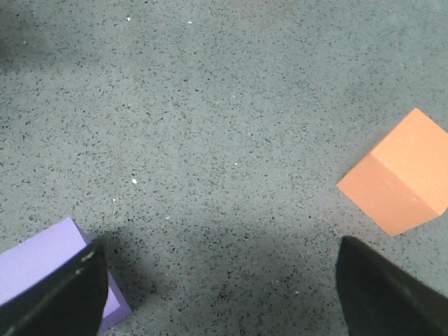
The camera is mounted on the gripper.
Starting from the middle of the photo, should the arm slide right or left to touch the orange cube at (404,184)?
right
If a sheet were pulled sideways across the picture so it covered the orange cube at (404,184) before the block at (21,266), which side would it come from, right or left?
right
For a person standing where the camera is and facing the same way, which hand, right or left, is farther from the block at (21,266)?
right
